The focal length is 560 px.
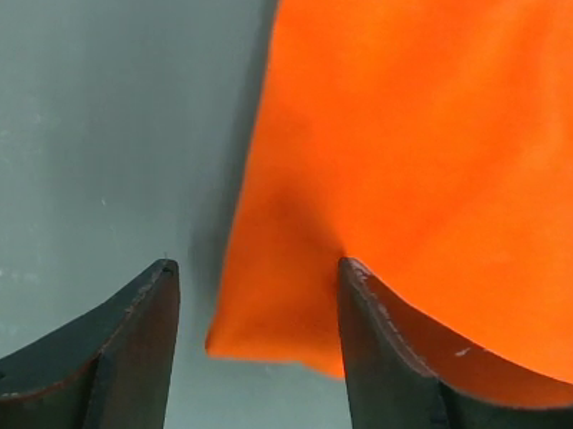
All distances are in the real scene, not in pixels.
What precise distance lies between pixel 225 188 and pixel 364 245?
0.043 metres

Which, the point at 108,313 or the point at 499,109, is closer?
the point at 108,313

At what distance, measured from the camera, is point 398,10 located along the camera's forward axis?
0.483 feet

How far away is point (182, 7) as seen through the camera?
0.151 metres

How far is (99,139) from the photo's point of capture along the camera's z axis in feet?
0.506

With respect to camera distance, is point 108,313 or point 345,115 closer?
point 108,313

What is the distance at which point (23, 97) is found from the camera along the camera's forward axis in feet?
0.488

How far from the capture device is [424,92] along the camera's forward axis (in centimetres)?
15.3

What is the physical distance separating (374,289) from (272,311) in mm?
48

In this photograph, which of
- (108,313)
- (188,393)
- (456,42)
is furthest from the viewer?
(188,393)

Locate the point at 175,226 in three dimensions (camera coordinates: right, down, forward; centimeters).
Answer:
(-3.3, 0.4, 16.3)

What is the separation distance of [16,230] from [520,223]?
0.474ft

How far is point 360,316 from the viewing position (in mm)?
114

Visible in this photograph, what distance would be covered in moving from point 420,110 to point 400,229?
3.3 cm

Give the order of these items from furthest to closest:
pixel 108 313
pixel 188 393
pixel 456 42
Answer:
pixel 188 393, pixel 456 42, pixel 108 313

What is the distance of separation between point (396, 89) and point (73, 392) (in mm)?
116

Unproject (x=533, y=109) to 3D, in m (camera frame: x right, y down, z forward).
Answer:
(0.068, -0.029, 0.157)

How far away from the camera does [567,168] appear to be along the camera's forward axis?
0.162 m

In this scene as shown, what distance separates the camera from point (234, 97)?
0.519 feet

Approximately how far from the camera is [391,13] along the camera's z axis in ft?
0.483

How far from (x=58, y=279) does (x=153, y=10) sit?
8.2cm

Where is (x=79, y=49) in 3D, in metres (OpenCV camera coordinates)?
(-0.057, -0.045, 0.149)

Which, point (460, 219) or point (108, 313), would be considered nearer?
point (108, 313)
